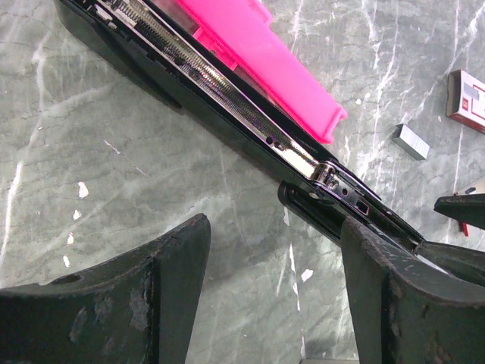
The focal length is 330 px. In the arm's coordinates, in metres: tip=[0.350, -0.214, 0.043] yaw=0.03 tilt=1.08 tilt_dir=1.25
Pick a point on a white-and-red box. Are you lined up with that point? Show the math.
White-and-red box: pixel (472, 98)
Going straight down, the gripper lands at: (242, 220)
Error right in the image ≈ 0.207 m
Error up in the image ≈ 0.104 m
Image right, in the arm's axes = (cos(yaw), sin(yaw)) = (cos(0.03), sin(0.03)) = (1.000, 0.030)
Image up, in the arm's axes = (-sin(yaw), cos(yaw)) = (-0.030, 1.000)
Move = error right · image right + error up · image up = 0.207 · (1.000, 0.030) + 0.104 · (-0.030, 1.000) = (0.204, 0.110) m
Target = tip + move = (0.350, -0.214) + (0.204, 0.110) = (0.554, -0.104) m
Length of the move = √(0.204² + 0.110²) = 0.232 m
Lined up (within 0.02 m)? 0.232 ≥ 0.02, so no
